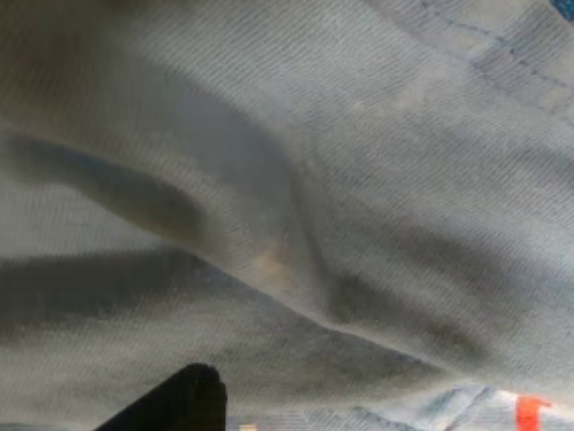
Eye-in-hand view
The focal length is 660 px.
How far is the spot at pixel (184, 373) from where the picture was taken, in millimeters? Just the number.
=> 93
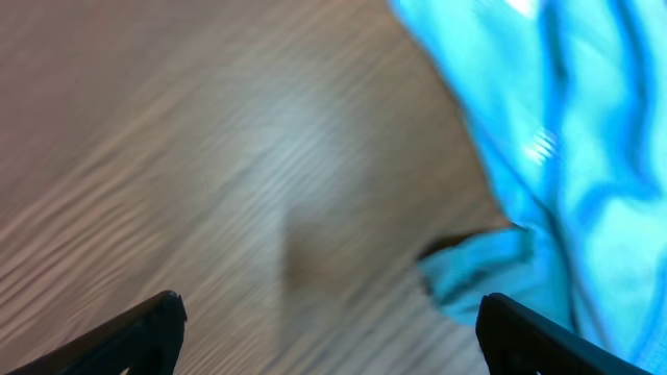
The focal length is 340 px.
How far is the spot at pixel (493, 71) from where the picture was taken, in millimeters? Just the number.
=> 180
